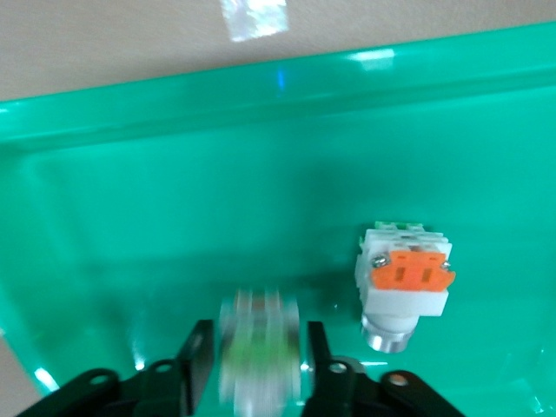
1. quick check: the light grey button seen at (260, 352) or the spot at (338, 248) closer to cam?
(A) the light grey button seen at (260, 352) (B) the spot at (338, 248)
A
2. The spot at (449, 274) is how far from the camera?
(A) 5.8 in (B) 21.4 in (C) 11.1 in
A
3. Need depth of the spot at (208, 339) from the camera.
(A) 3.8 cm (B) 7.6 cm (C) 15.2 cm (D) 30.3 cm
C
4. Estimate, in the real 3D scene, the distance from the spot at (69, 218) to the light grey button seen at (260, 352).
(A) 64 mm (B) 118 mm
B
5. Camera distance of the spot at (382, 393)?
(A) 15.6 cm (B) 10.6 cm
B
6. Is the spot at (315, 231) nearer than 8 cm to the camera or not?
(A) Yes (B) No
B
